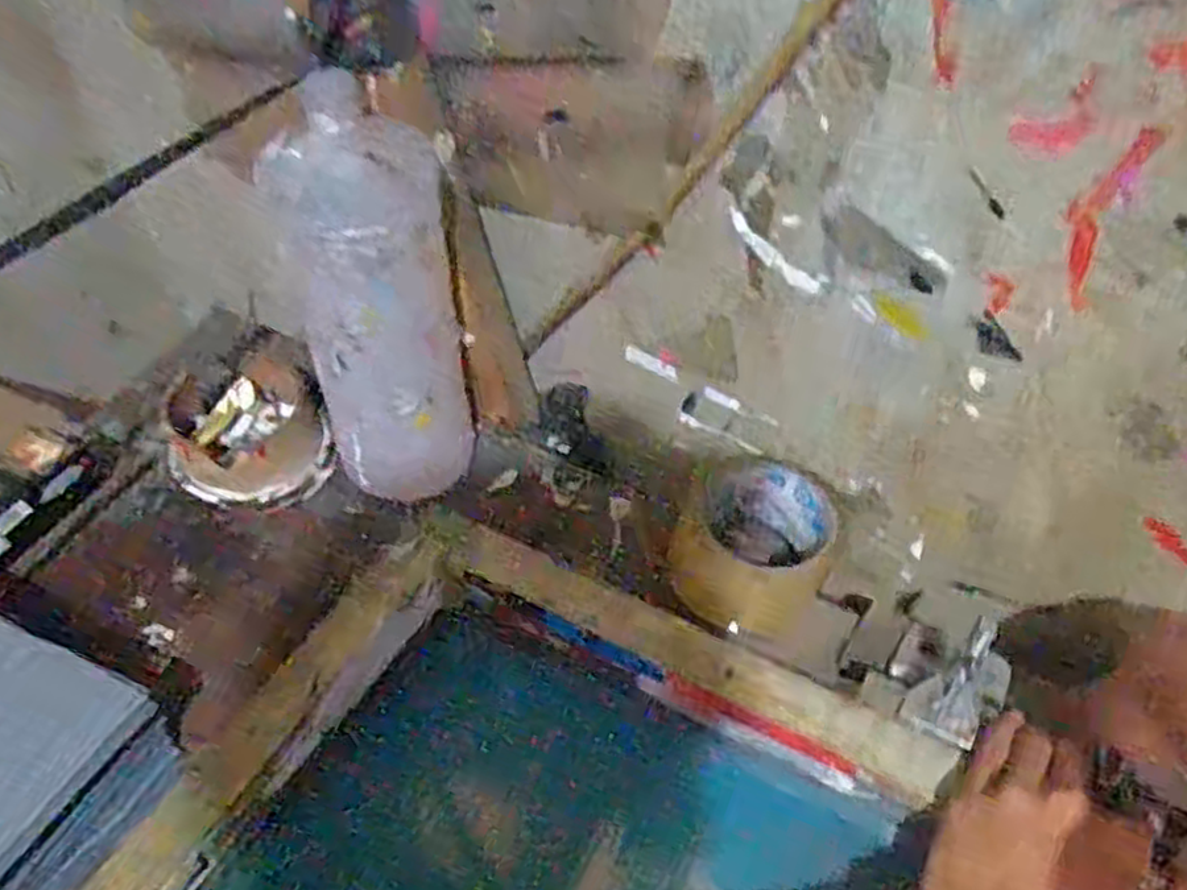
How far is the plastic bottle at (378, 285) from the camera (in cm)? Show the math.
Edges: (315, 71), (444, 493)
Real size ≈ 23.2 cm
Apparent size = √((444 - 315)² + (493 - 71)²) = 441 px
Focal length ≈ 920 px
Depth = focal length × real size / apparent size = 920 × 23.2 / 441 = 48.4 cm
